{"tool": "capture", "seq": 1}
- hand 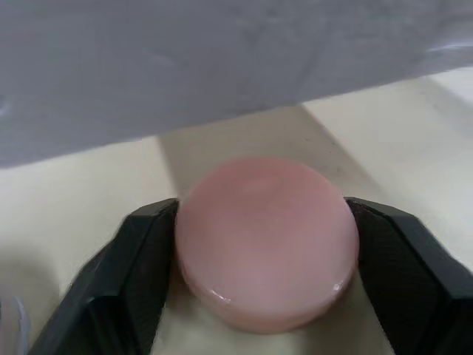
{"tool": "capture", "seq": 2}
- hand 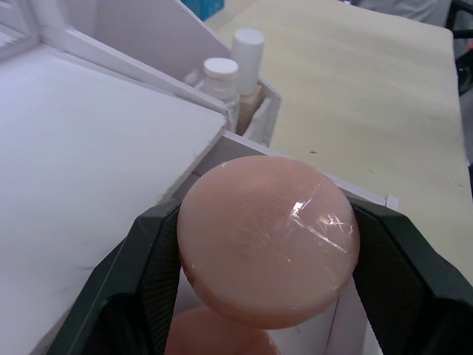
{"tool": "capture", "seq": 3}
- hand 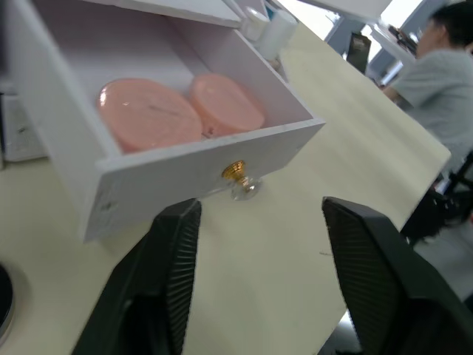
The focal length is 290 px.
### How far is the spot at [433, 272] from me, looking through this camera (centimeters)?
Around 5.9 cm

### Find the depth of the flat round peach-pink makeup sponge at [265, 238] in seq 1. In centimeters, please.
Around 8.2 cm

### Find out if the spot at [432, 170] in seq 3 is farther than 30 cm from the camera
Yes

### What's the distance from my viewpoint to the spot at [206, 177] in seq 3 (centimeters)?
Around 14.4 cm

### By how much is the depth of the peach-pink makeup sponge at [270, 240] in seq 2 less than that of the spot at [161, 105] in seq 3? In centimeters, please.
7.1 cm

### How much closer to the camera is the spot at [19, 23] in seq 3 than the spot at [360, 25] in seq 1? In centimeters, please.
2.9 cm

